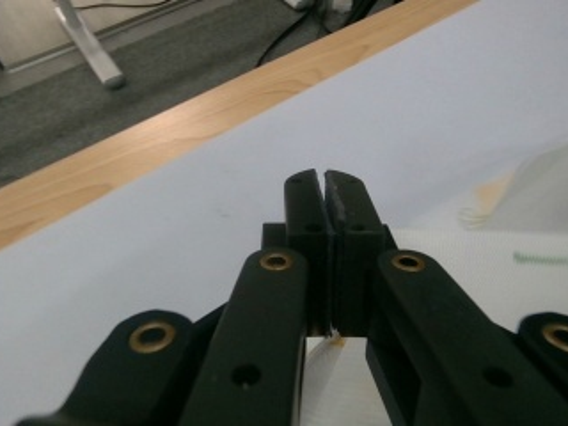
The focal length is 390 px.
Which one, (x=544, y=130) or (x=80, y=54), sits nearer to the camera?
(x=544, y=130)

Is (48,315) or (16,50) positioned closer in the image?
(48,315)

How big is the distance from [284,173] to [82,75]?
134.0cm

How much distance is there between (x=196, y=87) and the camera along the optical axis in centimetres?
126.6

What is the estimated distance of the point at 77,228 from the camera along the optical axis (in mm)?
213

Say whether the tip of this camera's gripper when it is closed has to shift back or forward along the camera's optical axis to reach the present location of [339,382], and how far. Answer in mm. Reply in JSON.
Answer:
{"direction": "forward", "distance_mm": 56}

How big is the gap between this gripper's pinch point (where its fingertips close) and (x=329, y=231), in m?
0.026

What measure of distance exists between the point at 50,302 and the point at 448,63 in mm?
304

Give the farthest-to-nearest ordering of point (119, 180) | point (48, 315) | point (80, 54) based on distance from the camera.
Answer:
point (80, 54)
point (119, 180)
point (48, 315)

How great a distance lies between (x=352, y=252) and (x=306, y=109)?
19.4 cm

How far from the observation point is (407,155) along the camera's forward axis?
24.0cm

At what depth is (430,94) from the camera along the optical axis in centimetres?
26.9

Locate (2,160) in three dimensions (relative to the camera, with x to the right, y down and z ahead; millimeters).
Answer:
(-798, -149, 1109)

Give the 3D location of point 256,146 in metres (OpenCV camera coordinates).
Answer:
(-0.017, -0.042, 0.244)

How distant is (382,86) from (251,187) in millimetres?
126

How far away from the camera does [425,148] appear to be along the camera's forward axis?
24.3 centimetres

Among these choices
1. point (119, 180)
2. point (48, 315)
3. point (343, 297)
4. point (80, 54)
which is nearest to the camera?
point (343, 297)

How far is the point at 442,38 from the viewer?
0.309 m

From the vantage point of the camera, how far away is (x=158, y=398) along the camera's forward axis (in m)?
0.051

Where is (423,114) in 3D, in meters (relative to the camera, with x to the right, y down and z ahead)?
(0.095, -0.067, 0.259)

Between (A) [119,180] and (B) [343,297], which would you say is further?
(A) [119,180]

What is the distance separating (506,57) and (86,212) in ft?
1.057

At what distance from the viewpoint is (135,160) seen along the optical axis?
0.259 m

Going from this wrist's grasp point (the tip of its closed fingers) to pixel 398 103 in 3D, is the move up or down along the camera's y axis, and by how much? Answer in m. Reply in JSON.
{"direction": "up", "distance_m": 0.083}

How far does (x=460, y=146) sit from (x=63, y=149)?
1166 millimetres

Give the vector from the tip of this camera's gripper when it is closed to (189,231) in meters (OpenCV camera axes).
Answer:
(-0.064, 0.003, 0.098)

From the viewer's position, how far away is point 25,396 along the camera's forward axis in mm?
166
